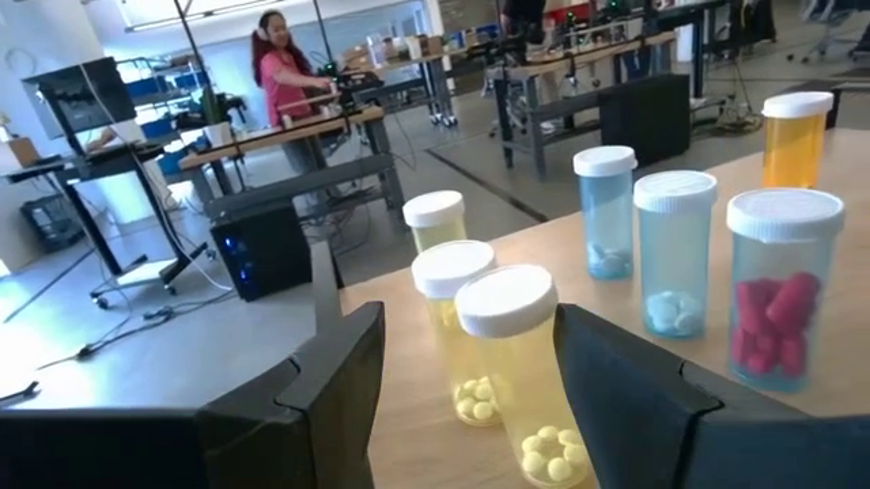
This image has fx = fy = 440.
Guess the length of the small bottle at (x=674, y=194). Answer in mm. 65mm
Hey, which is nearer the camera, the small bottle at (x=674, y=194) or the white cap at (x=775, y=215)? The white cap
